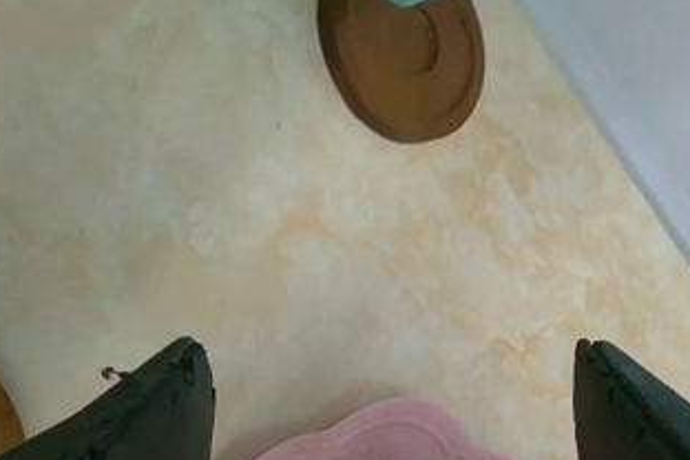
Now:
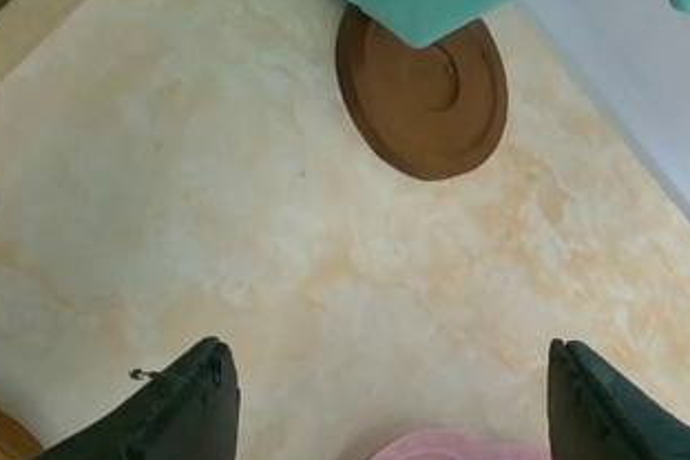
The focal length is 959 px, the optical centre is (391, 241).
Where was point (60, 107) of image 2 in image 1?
[36, 35]
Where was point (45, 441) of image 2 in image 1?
[4, 386]
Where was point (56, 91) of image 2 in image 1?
[33, 19]
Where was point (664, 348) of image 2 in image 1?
[617, 327]
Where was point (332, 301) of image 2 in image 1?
[300, 257]
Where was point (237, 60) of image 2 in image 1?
[219, 4]
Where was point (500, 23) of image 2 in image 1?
out of view
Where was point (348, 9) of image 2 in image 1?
out of view
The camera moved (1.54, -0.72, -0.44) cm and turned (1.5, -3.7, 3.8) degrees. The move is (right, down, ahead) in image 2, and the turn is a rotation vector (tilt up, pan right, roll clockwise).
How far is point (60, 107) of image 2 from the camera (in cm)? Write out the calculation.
In image 1: (36, 35)
Lens distortion: small
Corrected for the turn = (36, 35) rotated by (-1.5, 3.7, -3.8) degrees = (95, 87)
Shift in x = 95 - 60 = 35 px
Pixels from centre = 95 - 391 = -296 px
Depth = (focal length * move right - pixels from centre * move ahead) / shift = (959 * 1.54 - (-296) * (-0.44)) / 35 = (1476.86 - 130.24) / 35 = 1346.62 / 35 = 38.5 cm
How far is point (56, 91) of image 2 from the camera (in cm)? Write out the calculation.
In image 1: (33, 19)
Lens distortion: small
Corrected for the turn = (33, 19) rotated by (-1.5, 3.7, -3.8) degrees = (91, 71)
Shift in x = 91 - 56 = 35 px
Pixels from centre = 91 - 391 = -300 px
Depth = (focal length * move right - pixels from centre * move ahead) / shift = (959 * 1.54 - (-300) * (-0.44)) / 35 = (1476.86 - 132) / 35 = 1344.86 / 35 = 38.4 cm
